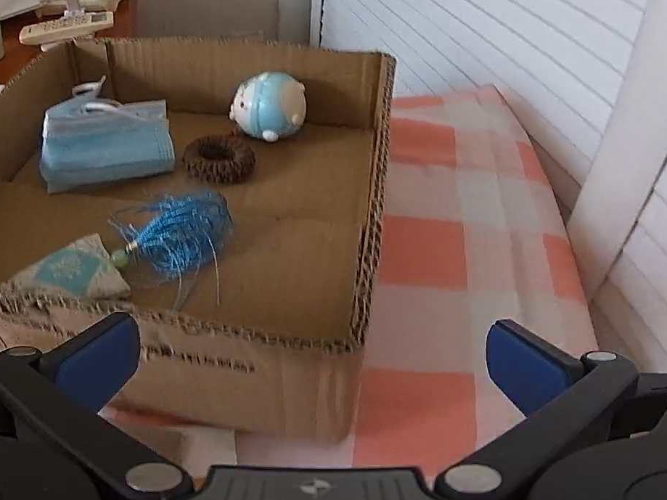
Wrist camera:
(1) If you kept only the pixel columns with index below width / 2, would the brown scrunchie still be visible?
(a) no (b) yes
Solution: b
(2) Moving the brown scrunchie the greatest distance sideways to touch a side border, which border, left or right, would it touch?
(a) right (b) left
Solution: a
